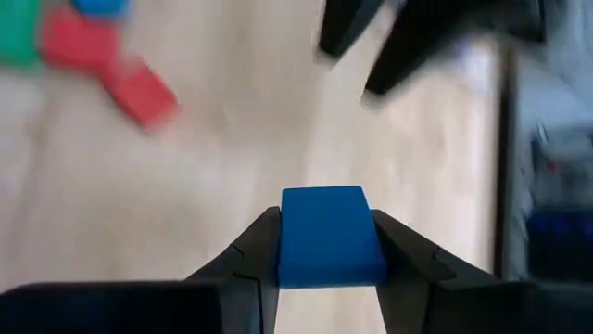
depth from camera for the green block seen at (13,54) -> ~6.4 in.
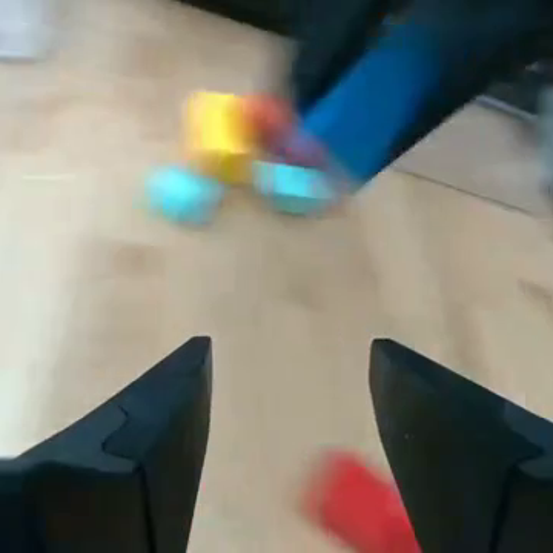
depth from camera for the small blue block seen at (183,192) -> ~11.4 in.
